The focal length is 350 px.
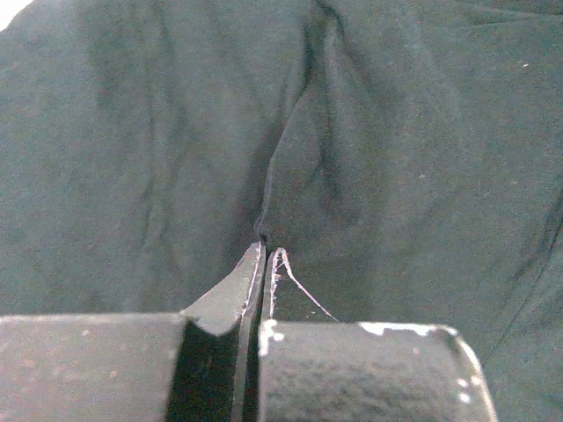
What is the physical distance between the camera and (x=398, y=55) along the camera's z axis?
197 millimetres

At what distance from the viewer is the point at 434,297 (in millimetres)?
185

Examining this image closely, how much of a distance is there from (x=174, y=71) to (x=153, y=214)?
8.2 cm

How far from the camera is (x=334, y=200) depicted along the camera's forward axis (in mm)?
192

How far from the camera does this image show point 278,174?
0.185 meters

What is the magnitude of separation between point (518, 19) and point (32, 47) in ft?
0.931

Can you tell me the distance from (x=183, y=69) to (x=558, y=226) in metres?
0.228

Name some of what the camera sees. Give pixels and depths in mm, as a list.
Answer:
- black cloth (369, 131): 195 mm

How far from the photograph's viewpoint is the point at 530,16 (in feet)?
0.672

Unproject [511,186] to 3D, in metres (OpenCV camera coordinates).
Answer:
(0.131, -0.016, 0.194)

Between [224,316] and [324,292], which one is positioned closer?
[224,316]

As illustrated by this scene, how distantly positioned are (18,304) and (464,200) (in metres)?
0.245

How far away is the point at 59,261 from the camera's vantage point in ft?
0.589

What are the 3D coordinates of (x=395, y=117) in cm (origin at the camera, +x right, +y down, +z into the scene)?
(6.6, -5.6, 19.6)

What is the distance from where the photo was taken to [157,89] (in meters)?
0.194

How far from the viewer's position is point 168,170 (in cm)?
18.9

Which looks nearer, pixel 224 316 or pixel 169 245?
pixel 224 316

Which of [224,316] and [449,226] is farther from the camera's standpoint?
[449,226]
